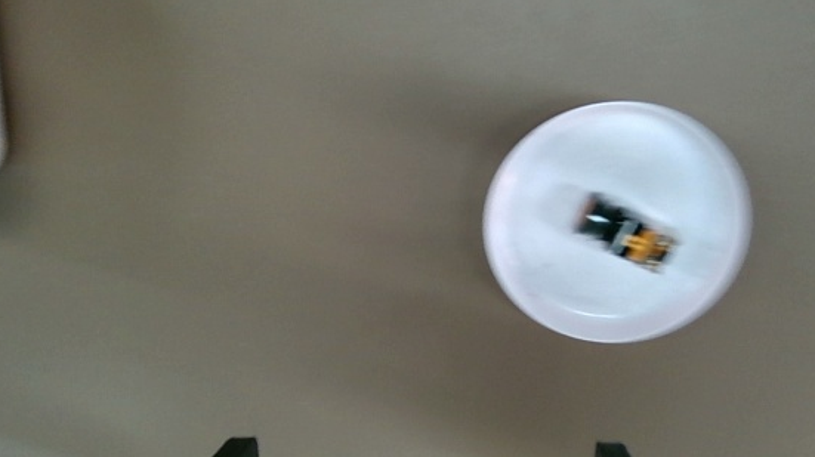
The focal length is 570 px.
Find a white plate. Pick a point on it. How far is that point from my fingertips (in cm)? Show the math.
Where the fingertips would meet: pixel (431, 456), depth ~ 16.4 cm
White plate: pixel (645, 156), depth ~ 40.8 cm
Forward = object depth - fingertip depth = 40.8 - 16.4 = 24.4 cm
Right of the fingertips ~ 13.6 cm
Down from the fingertips ~ -12.5 cm
Straight-line distance = sqrt(forward**2 + right**2 + down**2) = sqrt(24.4**2 + 13.6**2 + (-12.5)**2) = 30.6 cm
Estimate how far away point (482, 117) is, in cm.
42.3
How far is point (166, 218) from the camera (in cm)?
49.1
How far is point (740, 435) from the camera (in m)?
0.48
